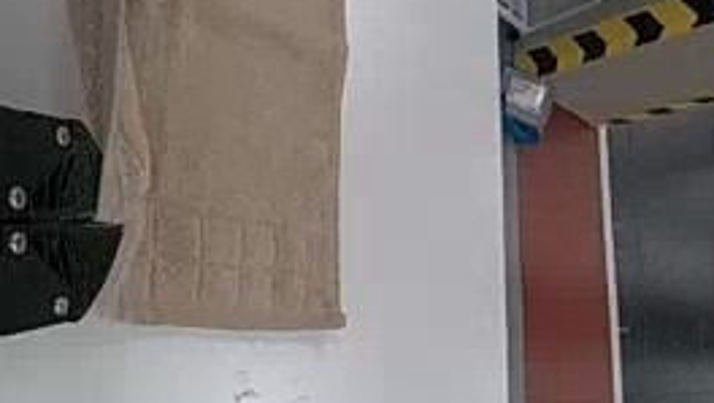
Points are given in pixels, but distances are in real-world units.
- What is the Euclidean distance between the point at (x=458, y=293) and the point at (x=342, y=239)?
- 0.154 m
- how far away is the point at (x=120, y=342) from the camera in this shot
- 0.308 m
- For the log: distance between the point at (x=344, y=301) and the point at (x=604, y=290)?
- 2.712 m
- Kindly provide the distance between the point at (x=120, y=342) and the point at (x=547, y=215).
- 2.396 m
